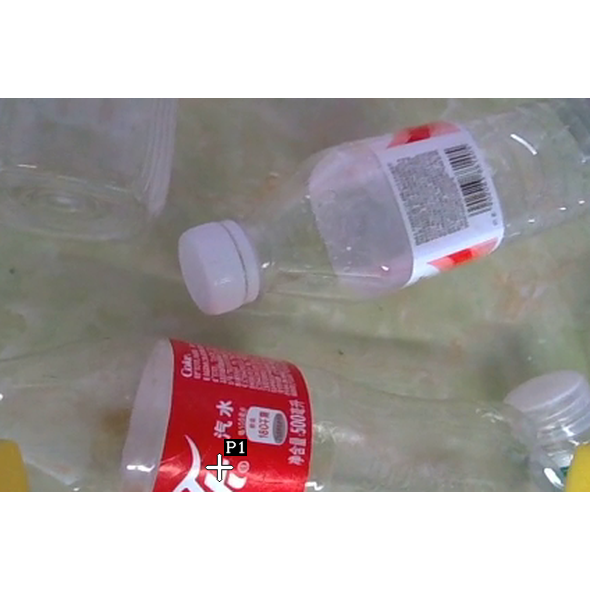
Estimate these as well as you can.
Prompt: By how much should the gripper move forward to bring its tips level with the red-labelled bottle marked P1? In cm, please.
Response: 3.8 cm

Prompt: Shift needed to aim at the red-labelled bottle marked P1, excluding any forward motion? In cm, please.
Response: Left by 2.1 cm, down by 5.3 cm

